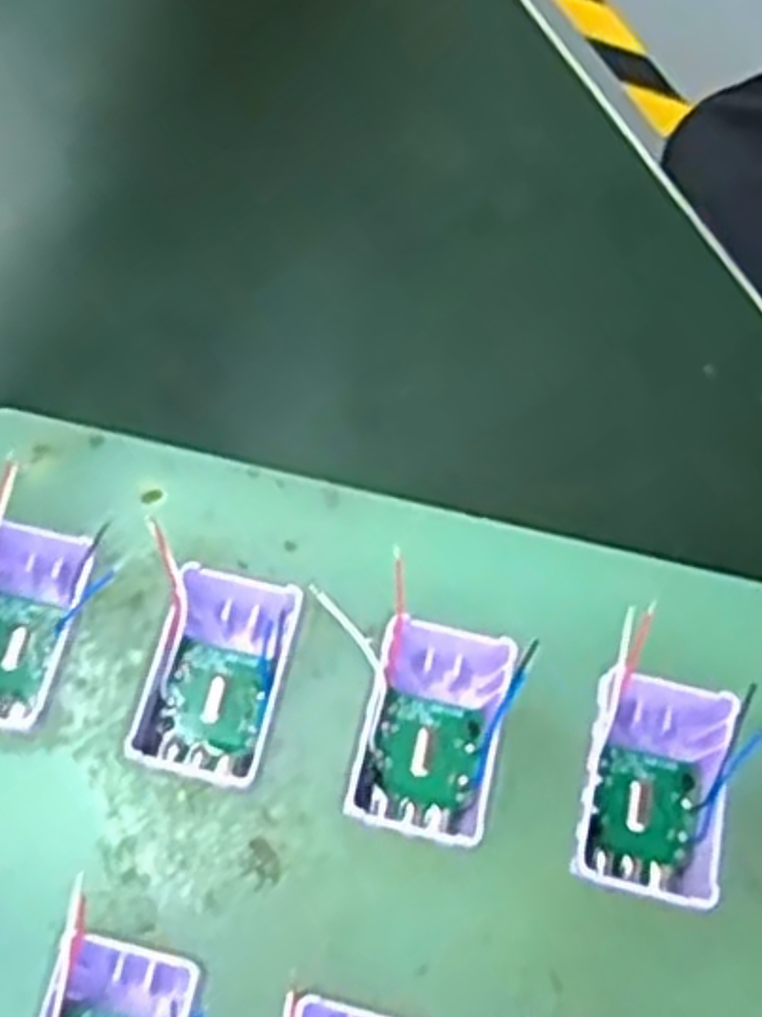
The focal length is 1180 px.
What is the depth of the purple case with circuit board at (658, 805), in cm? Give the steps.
Opposite edges: (673, 682), (643, 897)
True span ≈ 3.1 cm
Span in pixels = √((673 − 643)² + (897 − 682)²) = 217 px
Depth = focal length × true span / span in pixels = 1180 × 3.1 / 217 = 16.9 cm
